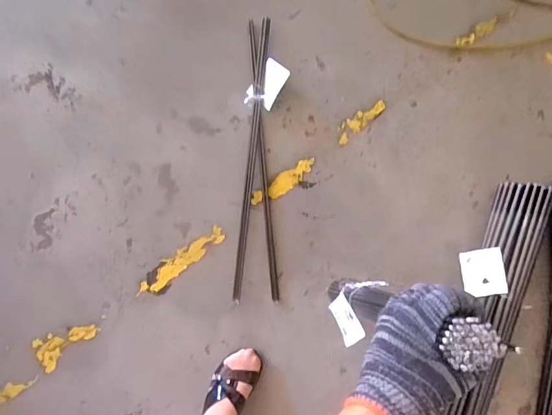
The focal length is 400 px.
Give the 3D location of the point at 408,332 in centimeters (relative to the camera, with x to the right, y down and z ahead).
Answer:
(10.5, 9.9, 31.8)

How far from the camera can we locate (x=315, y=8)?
0.908 meters

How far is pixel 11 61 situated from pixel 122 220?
437mm

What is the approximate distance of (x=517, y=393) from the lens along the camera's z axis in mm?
868

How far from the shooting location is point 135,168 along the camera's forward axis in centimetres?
90.7

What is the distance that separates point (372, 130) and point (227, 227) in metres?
0.390

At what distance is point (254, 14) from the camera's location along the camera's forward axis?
0.903m

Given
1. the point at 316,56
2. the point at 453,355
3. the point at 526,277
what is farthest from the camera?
the point at 316,56

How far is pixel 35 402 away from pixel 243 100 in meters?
0.793

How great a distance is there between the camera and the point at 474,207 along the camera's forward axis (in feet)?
2.913

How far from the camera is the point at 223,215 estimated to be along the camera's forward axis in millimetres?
891

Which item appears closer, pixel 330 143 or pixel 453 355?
pixel 453 355

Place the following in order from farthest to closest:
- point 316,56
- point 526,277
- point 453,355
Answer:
point 316,56
point 526,277
point 453,355

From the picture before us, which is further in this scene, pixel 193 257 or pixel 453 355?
pixel 193 257

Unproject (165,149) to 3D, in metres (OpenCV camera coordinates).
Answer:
(-0.249, -0.131, 0.906)

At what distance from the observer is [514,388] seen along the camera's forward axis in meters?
0.871

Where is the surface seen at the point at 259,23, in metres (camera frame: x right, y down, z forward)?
(-0.037, -0.415, 0.905)

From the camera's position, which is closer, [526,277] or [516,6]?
[526,277]

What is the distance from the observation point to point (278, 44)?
35.76 inches

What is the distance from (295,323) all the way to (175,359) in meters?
0.271

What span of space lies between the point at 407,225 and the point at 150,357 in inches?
24.76

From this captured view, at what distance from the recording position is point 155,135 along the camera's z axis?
906mm

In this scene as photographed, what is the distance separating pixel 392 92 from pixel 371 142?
0.406 ft
